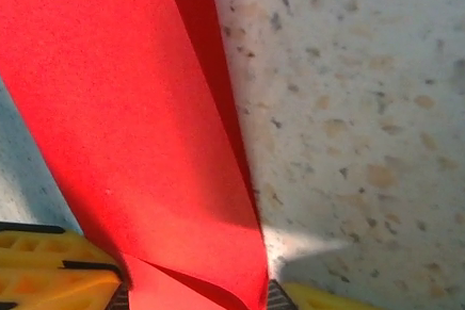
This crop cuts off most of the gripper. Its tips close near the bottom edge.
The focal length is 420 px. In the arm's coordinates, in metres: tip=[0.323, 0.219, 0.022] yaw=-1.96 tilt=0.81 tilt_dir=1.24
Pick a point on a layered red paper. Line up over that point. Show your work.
Layered red paper: pixel (95, 18)
Where the gripper would land: (239, 270)
Offset right in the picture: about -0.041 m
Offset up in the picture: about 0.055 m
Picture right, in the arm's axes = (cos(yaw), sin(yaw)) = (cos(-1.96), sin(-1.96)) = (-0.379, -0.925)
Picture up, in the arm's axes = (-sin(yaw), cos(yaw)) = (0.925, -0.379)
Move = offset right * picture right + offset up * picture up = -0.041 * (-0.379, -0.925) + 0.055 * (0.925, -0.379) = (0.066, 0.017) m
New position = tip + move = (0.323, 0.219) + (0.066, 0.017) = (0.389, 0.236) m
Length of the move = sqrt(0.066^2 + 0.017^2) = 0.068 m
Lined up to begin with (within 0.02 m)? 0.068 >= 0.02, so no
